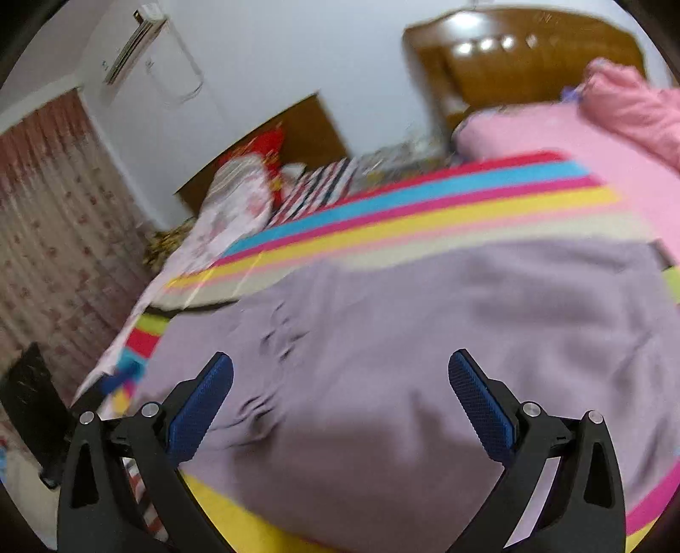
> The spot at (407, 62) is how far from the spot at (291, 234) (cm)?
129.8 centimeters
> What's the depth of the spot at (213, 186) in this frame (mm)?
1455 millimeters
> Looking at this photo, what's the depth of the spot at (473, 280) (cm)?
20.6 centimeters
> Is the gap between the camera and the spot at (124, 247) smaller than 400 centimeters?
yes
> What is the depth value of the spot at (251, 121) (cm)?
143.6 centimeters
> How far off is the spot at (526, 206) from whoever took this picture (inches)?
10.6 inches
